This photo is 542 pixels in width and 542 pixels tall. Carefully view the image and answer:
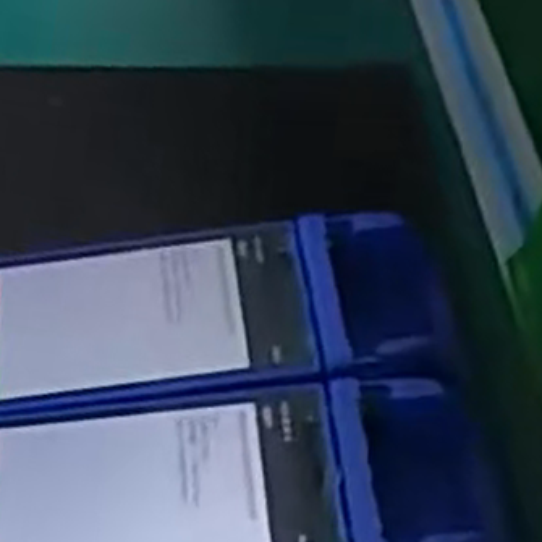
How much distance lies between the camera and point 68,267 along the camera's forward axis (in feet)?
1.833

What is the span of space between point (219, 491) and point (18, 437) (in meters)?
0.083

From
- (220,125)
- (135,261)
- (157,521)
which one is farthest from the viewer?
(220,125)

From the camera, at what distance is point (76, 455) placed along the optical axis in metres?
0.510

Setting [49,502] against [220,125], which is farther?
[220,125]

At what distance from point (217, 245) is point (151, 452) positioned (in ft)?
0.329

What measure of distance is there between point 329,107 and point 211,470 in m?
0.248

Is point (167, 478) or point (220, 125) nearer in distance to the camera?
point (167, 478)

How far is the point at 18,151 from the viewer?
2.233 ft

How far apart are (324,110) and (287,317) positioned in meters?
0.164

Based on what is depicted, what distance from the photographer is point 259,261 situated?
559 mm

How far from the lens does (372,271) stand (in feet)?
1.850

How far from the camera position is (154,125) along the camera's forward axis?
69.0cm

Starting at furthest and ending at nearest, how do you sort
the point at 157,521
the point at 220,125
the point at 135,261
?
the point at 220,125
the point at 135,261
the point at 157,521

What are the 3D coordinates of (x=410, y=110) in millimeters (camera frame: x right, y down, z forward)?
(73, -85, 688)

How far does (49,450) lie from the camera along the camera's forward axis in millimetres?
510

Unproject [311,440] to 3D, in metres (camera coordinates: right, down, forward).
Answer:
(0.016, 0.066, 0.507)

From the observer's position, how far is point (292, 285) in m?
0.557

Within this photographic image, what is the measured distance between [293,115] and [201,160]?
5.7cm

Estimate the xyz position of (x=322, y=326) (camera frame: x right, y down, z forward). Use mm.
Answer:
(22, 24, 560)

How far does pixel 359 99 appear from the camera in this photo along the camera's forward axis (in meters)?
0.685
